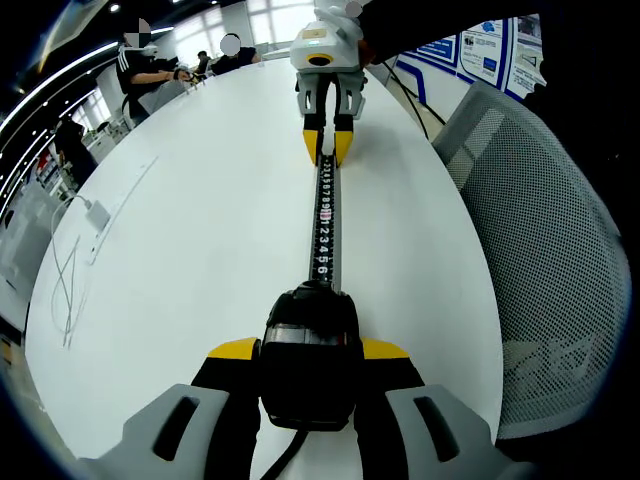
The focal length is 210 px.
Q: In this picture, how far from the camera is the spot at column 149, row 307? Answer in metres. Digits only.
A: 0.178
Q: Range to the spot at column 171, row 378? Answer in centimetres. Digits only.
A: 13.7
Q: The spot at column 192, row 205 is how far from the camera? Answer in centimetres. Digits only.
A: 25.9
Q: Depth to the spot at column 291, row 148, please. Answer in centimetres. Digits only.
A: 31.1
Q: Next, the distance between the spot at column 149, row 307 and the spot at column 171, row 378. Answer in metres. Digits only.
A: 0.086
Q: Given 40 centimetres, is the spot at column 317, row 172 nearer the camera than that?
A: Yes.
